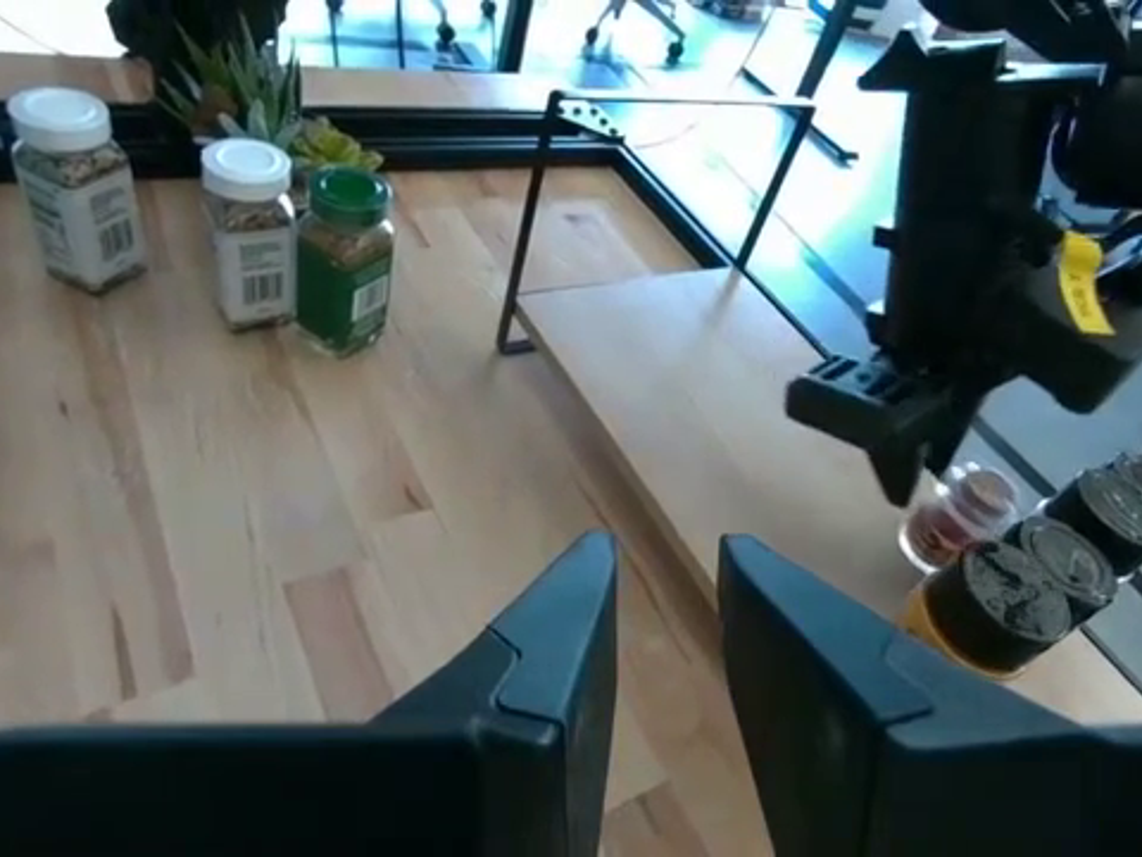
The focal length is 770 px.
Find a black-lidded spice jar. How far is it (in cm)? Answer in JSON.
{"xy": [983, 608], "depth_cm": 28.0}
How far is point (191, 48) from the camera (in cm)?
48.7
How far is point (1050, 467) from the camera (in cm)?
204.0
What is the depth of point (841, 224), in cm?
267.1
